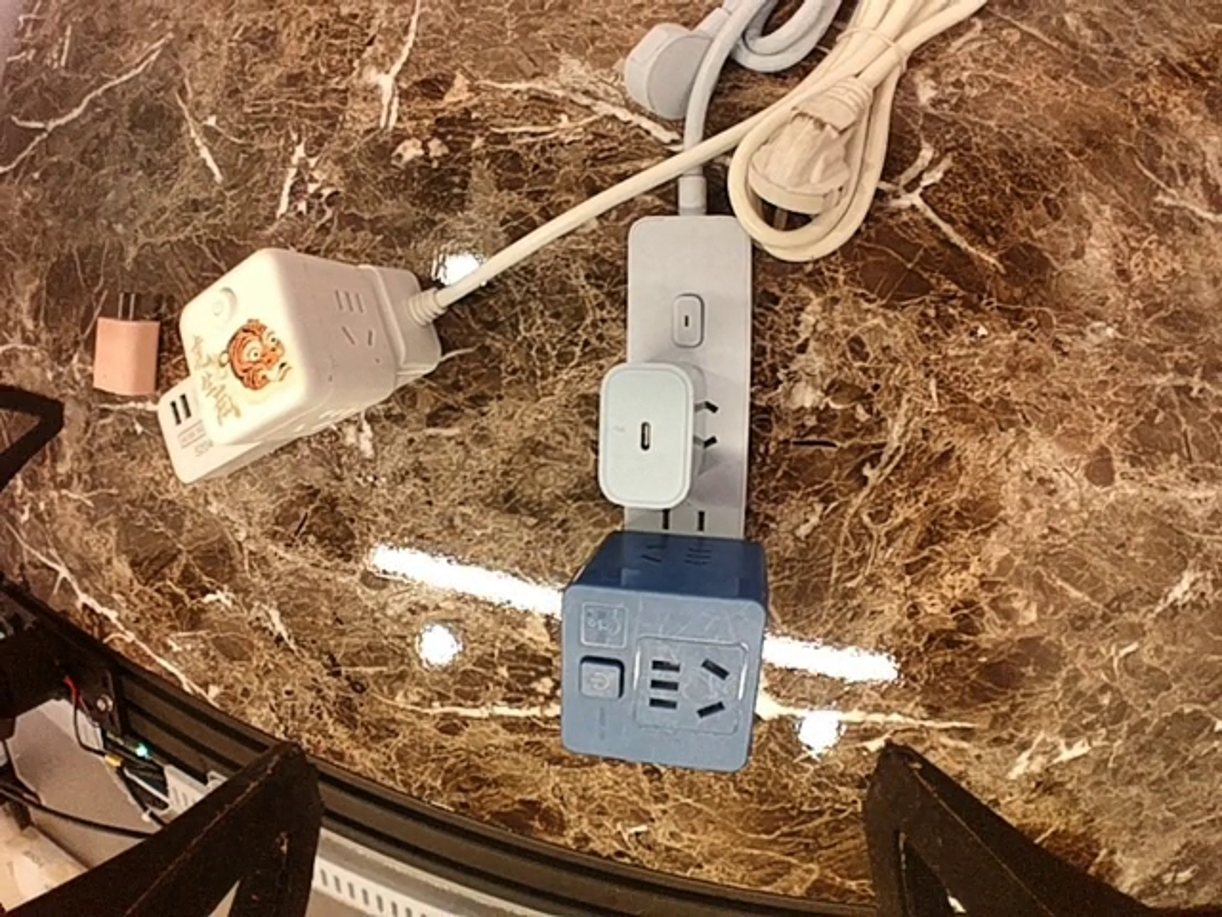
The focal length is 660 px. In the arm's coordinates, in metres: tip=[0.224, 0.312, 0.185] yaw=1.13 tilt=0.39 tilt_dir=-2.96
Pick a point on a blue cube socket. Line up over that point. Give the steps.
Blue cube socket: pixel (663, 610)
Spot straight below the gripper: (669, 605)
Offset right in the picture ≈ -0.003 m
Offset up in the picture ≈ -0.001 m
Picture right, in the arm's axes = (cos(yaw), sin(yaw)) = (cos(1.13), sin(1.13)) = (0.427, 0.904)
Picture up, in the arm's axes = (-sin(yaw), cos(yaw)) = (-0.904, 0.427)
Move = offset right * picture right + offset up * picture up = -0.003 * (0.427, 0.904) + (-0.001) * (-0.904, 0.427) = (0.000, -0.003) m
Goal = tip + move = (0.224, 0.312) + (0.000, -0.003) = (0.224, 0.309) m
Length of the move = sqrt(0.000^2 + (-0.003)^2) = 0.003 m
Lined up before moving (within 0.02 m)? 0.003 < 0.02, so yes
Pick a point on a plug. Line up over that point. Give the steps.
Plug: pixel (652, 444)
Spot straight below the gripper: (669, 605)
Offset right in the picture ≈ -0.008 m
Offset up in the picture ≈ 0.044 m
Picture right, in the arm's axes = (cos(yaw), sin(yaw)) = (cos(1.13), sin(1.13)) = (0.427, 0.904)
Picture up, in the arm's axes = (-sin(yaw), cos(yaw)) = (-0.904, 0.427)
Move = offset right * picture right + offset up * picture up = -0.008 * (0.427, 0.904) + 0.044 * (-0.904, 0.427) = (-0.043, 0.012) m
Goal = tip + move = (0.224, 0.312) + (-0.043, 0.012) = (0.181, 0.324) m
Length of the move = sqrt((-0.043)^2 + 0.012^2) = 0.045 m
Lined up before moving (within 0.02 m)? 0.045 >= 0.02, so no
